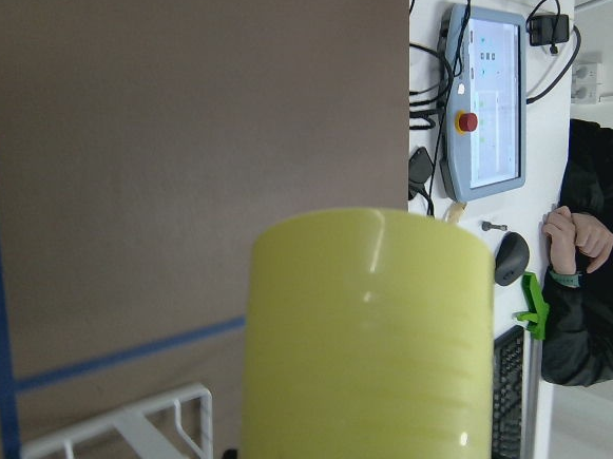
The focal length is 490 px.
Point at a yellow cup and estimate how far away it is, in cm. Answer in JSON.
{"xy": [368, 322], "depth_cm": 10.5}
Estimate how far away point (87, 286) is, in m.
0.359
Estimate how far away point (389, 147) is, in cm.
52.6
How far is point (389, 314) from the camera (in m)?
0.105
